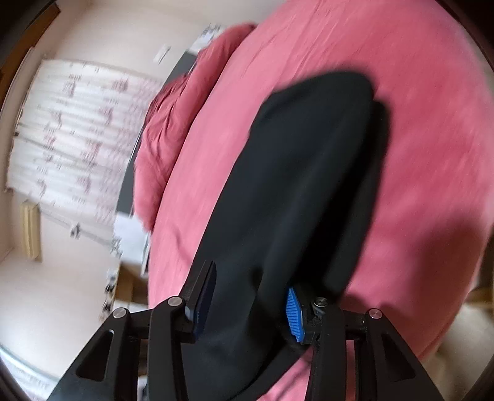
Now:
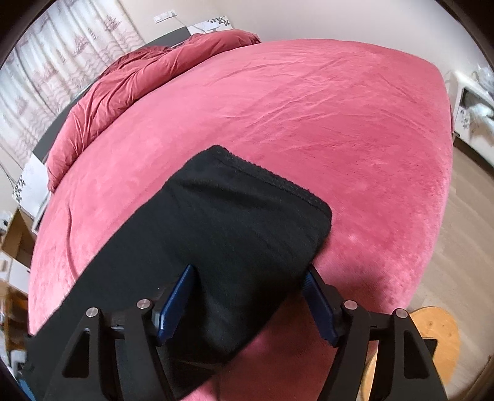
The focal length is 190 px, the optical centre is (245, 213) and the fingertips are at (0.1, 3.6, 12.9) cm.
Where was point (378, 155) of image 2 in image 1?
[391, 39]
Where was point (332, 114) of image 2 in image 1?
[342, 35]
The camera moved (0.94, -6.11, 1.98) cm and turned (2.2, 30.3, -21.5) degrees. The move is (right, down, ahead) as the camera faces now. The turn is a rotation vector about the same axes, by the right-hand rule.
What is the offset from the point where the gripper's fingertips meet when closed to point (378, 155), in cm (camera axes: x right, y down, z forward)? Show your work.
Match in image 1: (391, 39)
Lens distortion: too large to triangulate
Depth by eye ~ 14.7 cm
Right of the camera ~ 13.0 cm
Down from the camera ~ -5.8 cm
From the fingertips = (right, down, depth) - fingertips = (13.0, -5.8, 14.7) - (0.1, 3.6, 12.9) = (12.9, -9.4, 1.8) cm
If I closed now, would that point be between the fingertips? no
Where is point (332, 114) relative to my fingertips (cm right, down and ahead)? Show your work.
Match in image 1: (342, 35)
Lens distortion: too large to triangulate
Depth by eye ~ 20.1 cm
Right of the camera ~ 11.1 cm
Down from the camera ~ -12.8 cm
From the fingertips = (right, down, depth) - fingertips = (11.1, -12.8, 20.1) - (0.1, 3.6, 12.9) = (11.0, -16.4, 7.2) cm
If I closed now, would that point be between the fingertips? no
